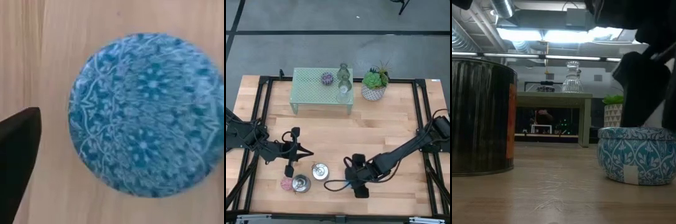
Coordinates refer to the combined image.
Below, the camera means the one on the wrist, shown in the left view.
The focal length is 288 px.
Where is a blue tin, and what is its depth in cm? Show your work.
Position in the image: (149, 113)
Endpoints: (150, 33), (150, 197)
Apparent span = 197 − 33 = 164 px
Physical span ≈ 6.0 cm
Distance = focal length × physical span / apparent span = 288 × 6.0 / 164 = 10.5 cm
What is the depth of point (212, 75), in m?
0.10
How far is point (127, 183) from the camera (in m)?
0.10
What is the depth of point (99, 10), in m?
0.15
